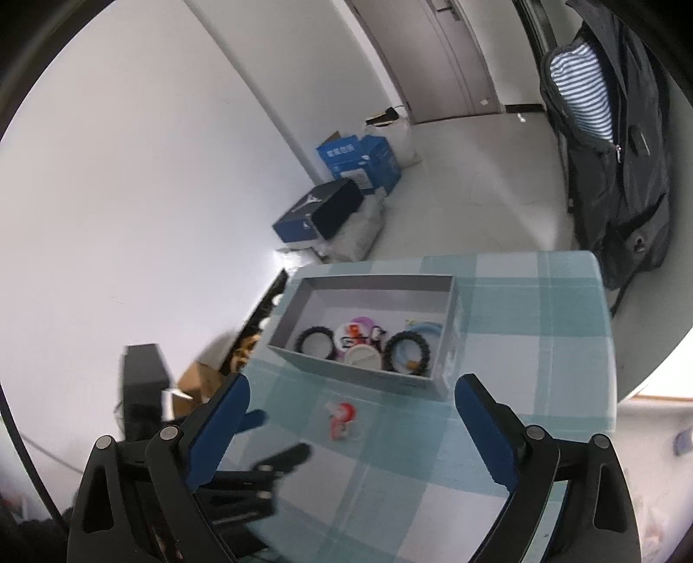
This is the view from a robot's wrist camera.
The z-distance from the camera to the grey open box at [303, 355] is 0.241 m.
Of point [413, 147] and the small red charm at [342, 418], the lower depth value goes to the small red charm at [342, 418].
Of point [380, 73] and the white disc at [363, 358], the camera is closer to the white disc at [363, 358].
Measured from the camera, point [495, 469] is 0.065 m away.
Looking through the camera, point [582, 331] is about 0.179 m away.
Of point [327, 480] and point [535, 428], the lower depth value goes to point [535, 428].
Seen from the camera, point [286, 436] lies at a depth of 0.265 m.
